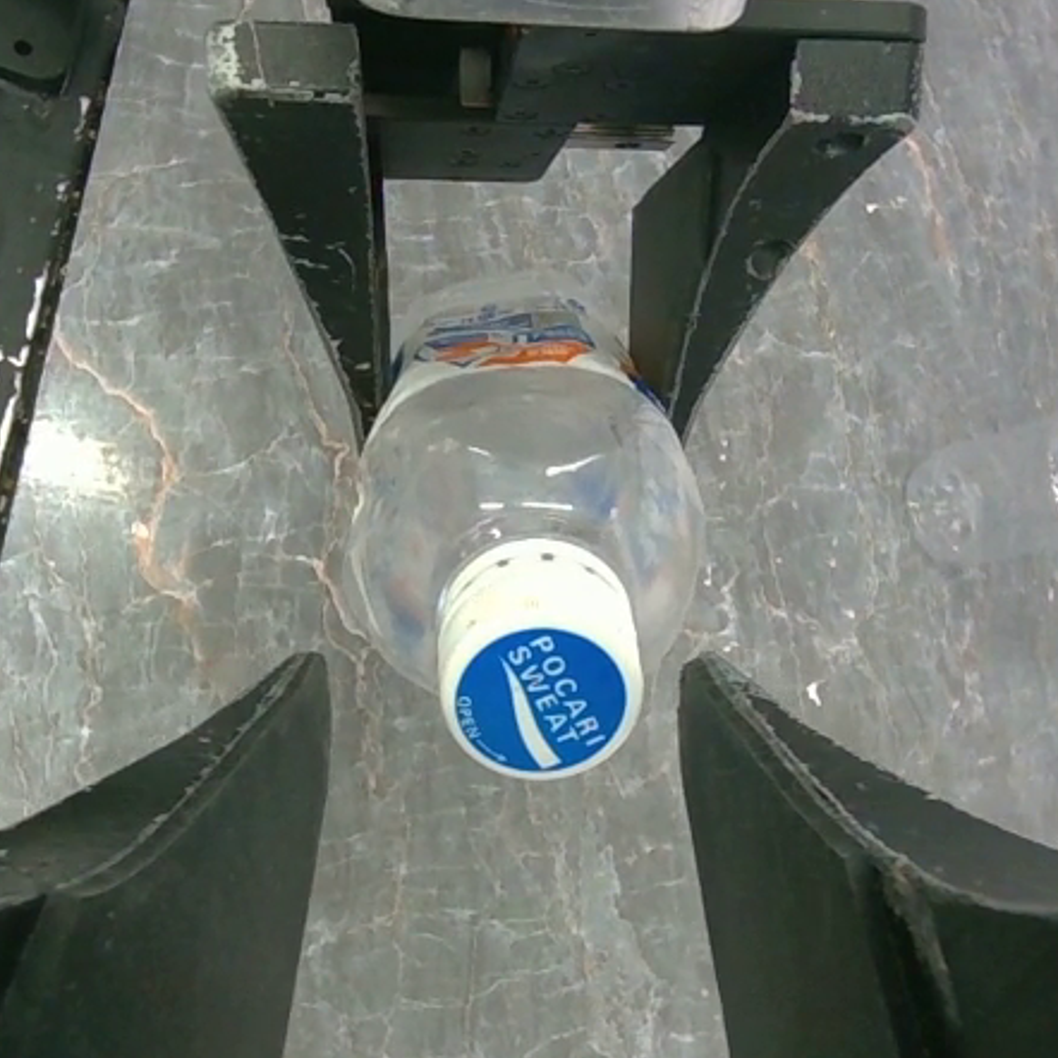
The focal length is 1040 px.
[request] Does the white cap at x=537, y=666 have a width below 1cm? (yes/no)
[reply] no
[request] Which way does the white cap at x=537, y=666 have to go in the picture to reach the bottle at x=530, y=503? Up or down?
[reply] up
